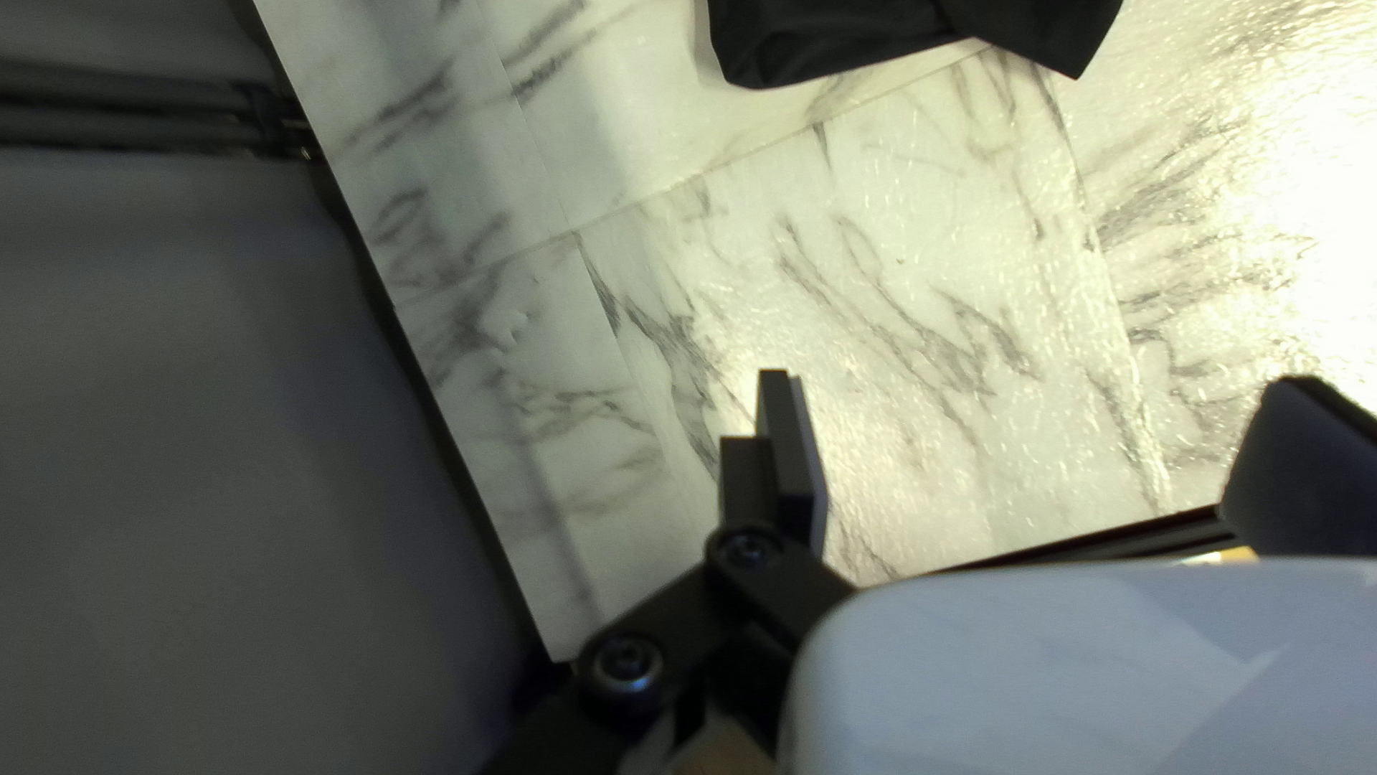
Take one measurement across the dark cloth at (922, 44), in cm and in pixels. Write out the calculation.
Physical size: about 21.1 cm
Endpoints: (713, 44), (1099, 44)
Apparent size = 1099 - 713 = 386 px
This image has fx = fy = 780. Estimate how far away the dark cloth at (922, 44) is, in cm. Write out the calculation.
Depth = focal length * physical size / apparent size = 780 * 21.1 / 386 = 42.6 cm
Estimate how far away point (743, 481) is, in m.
0.122
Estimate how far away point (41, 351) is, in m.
0.376
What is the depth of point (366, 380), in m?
0.566
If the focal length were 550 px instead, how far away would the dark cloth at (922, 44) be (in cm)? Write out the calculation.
Depth = focal length * physical size / apparent size = 550 * 21.1 / 386 = 30.1 cm
